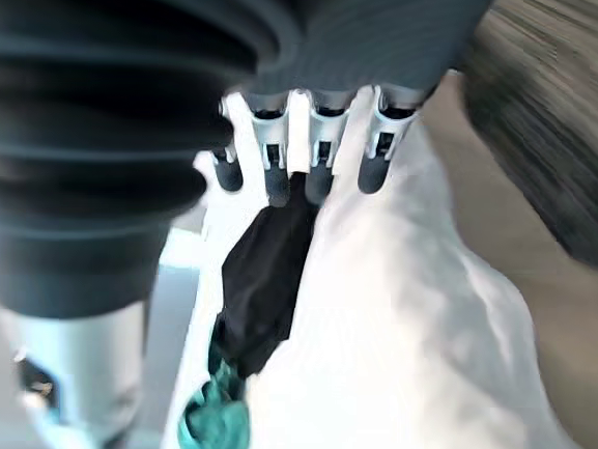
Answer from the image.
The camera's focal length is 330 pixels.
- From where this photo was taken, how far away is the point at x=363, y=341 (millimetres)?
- 273 mm
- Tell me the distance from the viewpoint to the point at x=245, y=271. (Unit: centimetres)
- 41.8 cm
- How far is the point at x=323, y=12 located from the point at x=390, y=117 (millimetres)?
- 60 mm
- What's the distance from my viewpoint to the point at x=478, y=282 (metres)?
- 0.285 m
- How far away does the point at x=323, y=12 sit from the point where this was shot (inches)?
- 2.6 in
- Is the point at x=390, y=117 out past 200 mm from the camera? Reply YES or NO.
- NO
